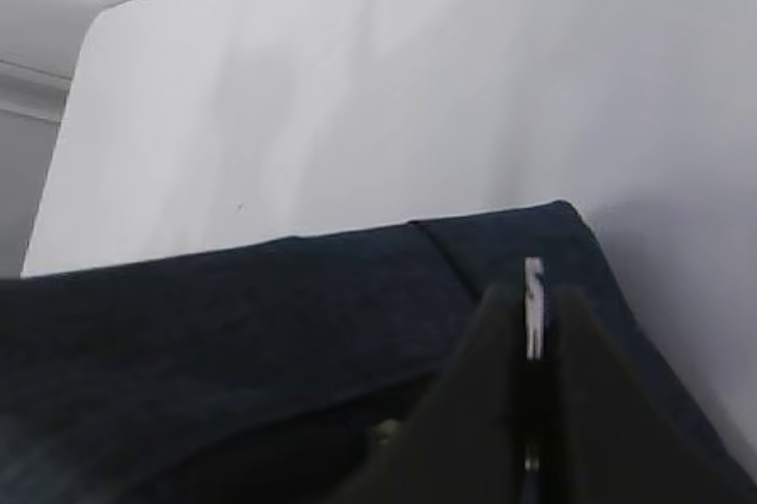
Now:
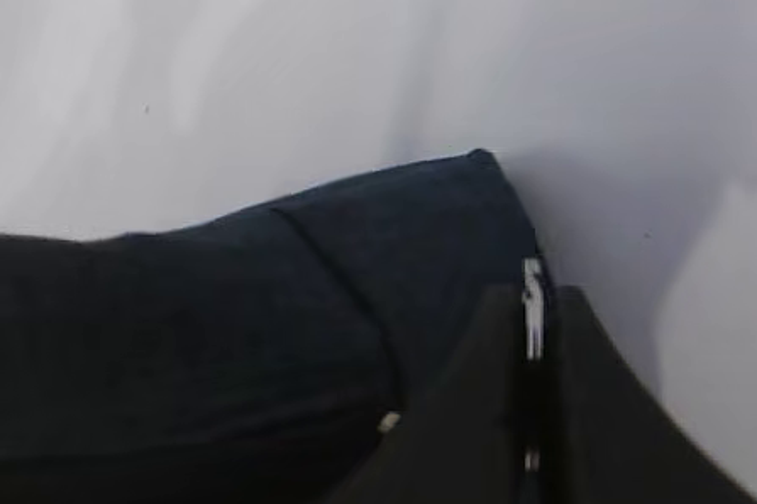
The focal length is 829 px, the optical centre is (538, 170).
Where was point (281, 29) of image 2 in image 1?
[370, 121]
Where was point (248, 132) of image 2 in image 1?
[346, 215]
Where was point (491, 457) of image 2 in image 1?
on the gripper
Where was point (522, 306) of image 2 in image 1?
on the gripper
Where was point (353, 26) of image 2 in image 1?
[440, 114]
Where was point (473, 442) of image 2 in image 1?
on the gripper
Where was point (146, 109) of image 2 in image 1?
[240, 200]
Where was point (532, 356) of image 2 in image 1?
on the gripper
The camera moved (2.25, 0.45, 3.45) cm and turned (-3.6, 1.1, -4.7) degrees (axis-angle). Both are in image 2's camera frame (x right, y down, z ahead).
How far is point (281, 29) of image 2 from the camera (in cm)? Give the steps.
Same point in image 1: (370, 121)
Lens distortion: small
Corrected for the turn = (370, 121) rotated by (3.6, -1.1, 4.7) degrees = (359, 54)
Disparity in x = 359 − 281 = 78 px
Pixels from centre = 359 − 538 = -179 px
Depth = (focal length × move right − pixels from centre × move ahead) ÷ disparity = (829 × 2.25 − (-179) × 3.45) ÷ 78 = (1865.25 − (-617.55)) ÷ 78 = 2482.8 ÷ 78 = 31.8 cm
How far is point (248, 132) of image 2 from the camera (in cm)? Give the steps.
Same point in image 1: (346, 215)
Lens distortion: small
Corrected for the turn = (346, 215) rotated by (3.6, -1.1, 4.7) degrees = (328, 146)
Disparity in x = 328 − 248 = 80 px
Pixels from centre = 328 − 538 = -210 px
Depth = (focal length × move right − pixels from centre × move ahead) ÷ disparity = (829 × 2.25 − (-210) × 3.45) ÷ 80 = (1865.25 − (-724.5)) ÷ 80 = 2589.75 ÷ 80 = 32.4 cm
